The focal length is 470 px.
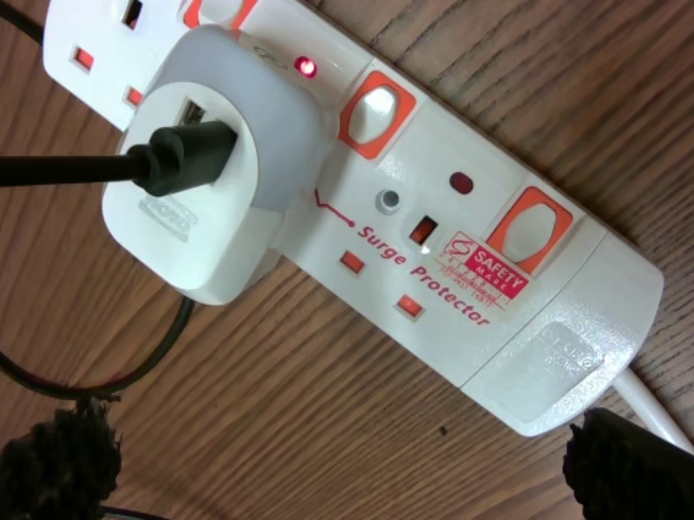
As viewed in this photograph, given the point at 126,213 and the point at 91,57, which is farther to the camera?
the point at 91,57

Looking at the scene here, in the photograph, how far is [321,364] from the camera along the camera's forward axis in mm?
193

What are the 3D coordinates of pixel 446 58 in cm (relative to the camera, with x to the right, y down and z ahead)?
(3.0, -6.2, 14.2)

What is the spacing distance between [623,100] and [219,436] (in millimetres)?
212

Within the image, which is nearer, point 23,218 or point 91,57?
point 91,57

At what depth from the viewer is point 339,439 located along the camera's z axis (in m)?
0.203

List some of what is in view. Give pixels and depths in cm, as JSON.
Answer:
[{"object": "small red light", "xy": [307, 67], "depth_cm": 13.1}, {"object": "white adapter", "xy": [201, 236], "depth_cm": 11.5}, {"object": "strip", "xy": [473, 275], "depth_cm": 13.4}]

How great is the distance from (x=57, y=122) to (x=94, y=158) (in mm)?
140

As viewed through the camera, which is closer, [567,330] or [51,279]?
[567,330]

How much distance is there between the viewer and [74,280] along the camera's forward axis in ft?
0.712

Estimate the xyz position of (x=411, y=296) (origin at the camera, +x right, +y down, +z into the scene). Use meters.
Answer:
(0.019, 0.011, 0.142)

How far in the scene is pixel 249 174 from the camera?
10.6cm

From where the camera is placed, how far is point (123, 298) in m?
0.212

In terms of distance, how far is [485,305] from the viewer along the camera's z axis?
136 millimetres

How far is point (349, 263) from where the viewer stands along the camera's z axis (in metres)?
0.144

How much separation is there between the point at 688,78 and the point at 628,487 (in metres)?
0.110

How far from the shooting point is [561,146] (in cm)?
14.1

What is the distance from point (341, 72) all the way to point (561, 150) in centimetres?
7.0
